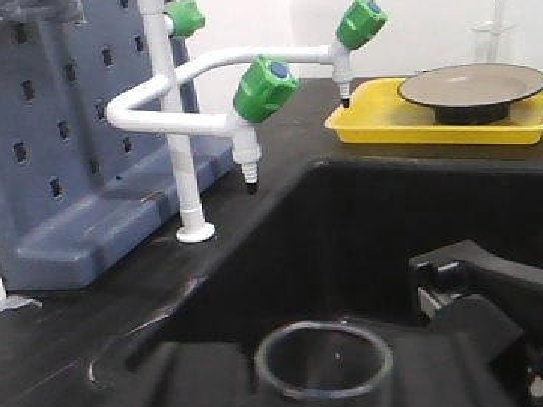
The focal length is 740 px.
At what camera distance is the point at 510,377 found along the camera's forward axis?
22.2 cm

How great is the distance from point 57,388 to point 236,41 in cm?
80.2

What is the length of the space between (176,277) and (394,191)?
35.2cm

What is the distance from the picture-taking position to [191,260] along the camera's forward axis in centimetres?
82.3

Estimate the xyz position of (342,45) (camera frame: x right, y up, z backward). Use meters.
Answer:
(0.079, 0.176, -0.821)

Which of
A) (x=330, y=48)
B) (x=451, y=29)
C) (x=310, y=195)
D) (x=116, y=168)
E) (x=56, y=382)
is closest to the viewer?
(x=56, y=382)

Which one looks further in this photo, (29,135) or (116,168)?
(116,168)

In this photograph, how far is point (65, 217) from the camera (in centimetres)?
84.6

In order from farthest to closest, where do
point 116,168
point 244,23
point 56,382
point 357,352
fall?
point 244,23 > point 116,168 > point 56,382 > point 357,352

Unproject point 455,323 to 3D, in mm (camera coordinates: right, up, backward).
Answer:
(61, -40, -243)

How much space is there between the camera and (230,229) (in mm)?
883

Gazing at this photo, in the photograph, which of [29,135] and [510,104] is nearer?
[29,135]

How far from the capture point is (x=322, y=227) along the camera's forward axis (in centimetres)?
104.6

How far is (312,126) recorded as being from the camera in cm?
119.6

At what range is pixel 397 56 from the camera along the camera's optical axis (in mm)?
1519

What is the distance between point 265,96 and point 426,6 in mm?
956

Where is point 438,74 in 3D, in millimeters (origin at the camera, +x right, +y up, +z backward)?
(276, 214, -1215)

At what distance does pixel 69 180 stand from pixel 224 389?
2.602 ft

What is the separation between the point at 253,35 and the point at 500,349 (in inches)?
46.77

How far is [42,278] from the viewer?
0.779m

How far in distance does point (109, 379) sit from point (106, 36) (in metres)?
0.444

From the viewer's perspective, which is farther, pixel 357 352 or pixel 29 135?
pixel 29 135

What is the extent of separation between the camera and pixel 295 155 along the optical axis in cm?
108.1
